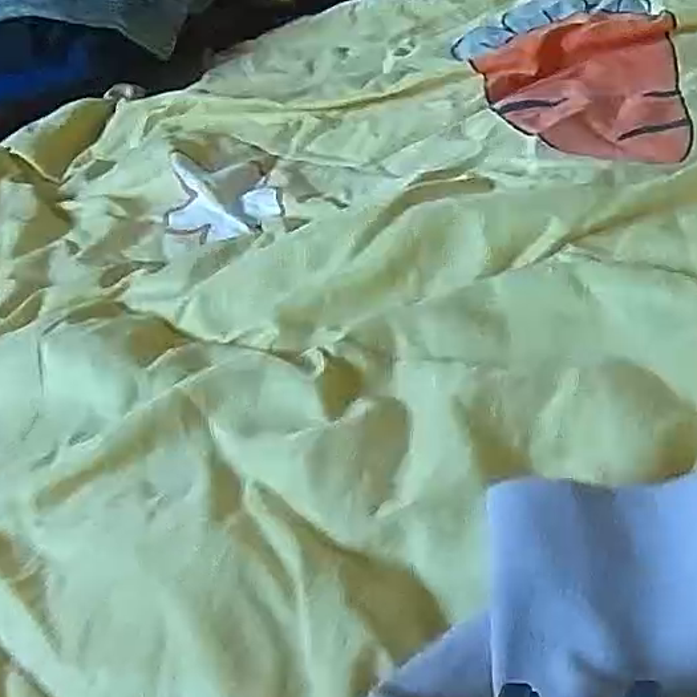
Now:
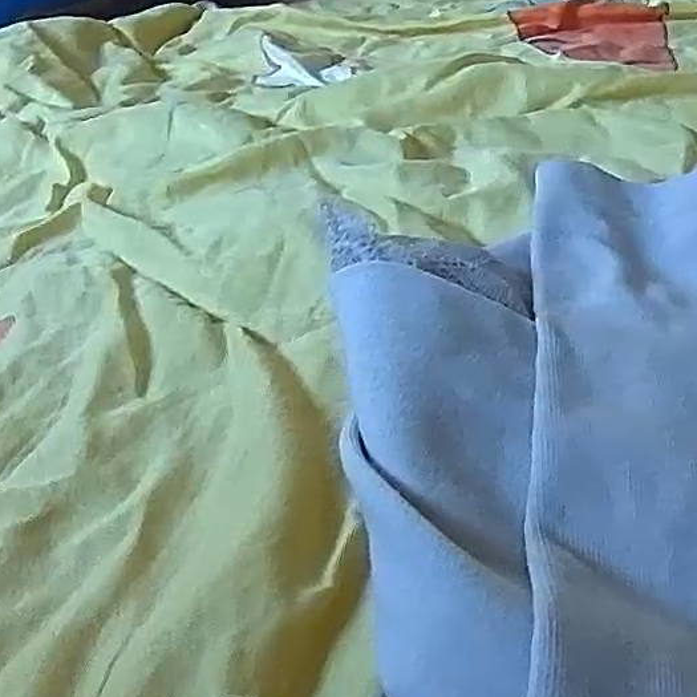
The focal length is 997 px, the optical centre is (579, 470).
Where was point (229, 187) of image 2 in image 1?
[106, 490]
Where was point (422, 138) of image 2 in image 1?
[350, 357]
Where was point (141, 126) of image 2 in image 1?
[9, 375]
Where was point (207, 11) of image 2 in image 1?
[121, 102]
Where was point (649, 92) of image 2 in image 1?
[656, 208]
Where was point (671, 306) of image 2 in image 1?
out of view
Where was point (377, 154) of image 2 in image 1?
[289, 409]
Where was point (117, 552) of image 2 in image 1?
out of view
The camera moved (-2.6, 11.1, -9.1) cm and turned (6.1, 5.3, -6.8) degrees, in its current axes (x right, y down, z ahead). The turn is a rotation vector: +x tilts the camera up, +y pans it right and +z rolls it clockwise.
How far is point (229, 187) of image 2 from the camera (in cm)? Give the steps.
In image 1: (106, 490)
Lens distortion: too large to triangulate
Depth by eye ≈ 31.7 cm
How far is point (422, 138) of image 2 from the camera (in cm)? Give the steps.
In image 1: (350, 357)
Lens distortion: too large to triangulate
Depth by eye ≈ 35.1 cm
